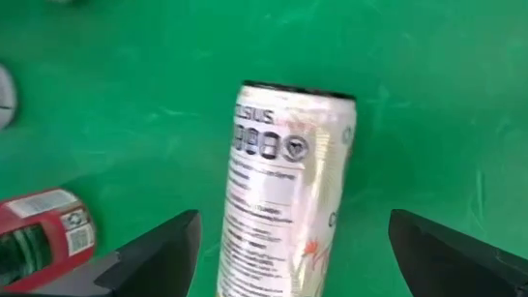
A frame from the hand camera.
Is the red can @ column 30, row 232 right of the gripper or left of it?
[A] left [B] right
A

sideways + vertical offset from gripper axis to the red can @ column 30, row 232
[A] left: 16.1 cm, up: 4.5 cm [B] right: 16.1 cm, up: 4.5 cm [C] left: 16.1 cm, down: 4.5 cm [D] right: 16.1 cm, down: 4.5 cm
C

